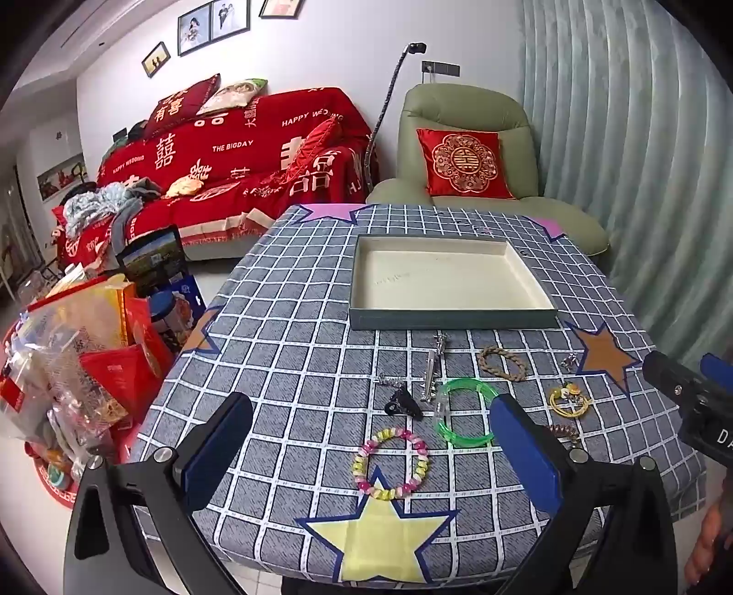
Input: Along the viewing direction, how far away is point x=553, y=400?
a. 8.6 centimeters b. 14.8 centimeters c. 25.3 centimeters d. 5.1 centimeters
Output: c
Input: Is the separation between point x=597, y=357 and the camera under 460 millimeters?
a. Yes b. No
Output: a
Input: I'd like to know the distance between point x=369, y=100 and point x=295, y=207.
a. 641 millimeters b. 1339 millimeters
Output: b
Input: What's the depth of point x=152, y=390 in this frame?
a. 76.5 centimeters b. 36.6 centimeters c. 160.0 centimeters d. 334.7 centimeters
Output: b
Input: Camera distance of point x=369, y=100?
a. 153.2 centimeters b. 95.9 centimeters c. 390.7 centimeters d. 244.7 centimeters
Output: a
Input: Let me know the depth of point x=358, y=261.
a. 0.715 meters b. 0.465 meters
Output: b
